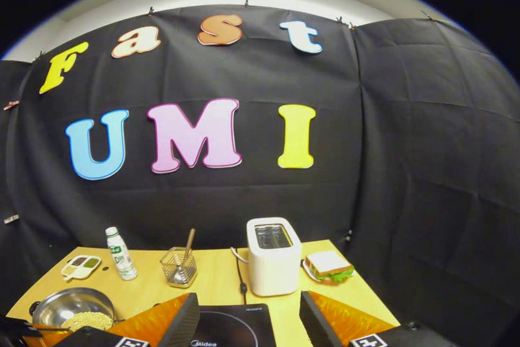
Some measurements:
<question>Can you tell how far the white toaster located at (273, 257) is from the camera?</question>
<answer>Maybe 18.4 inches.</answer>
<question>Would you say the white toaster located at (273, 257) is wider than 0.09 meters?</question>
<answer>Yes</answer>
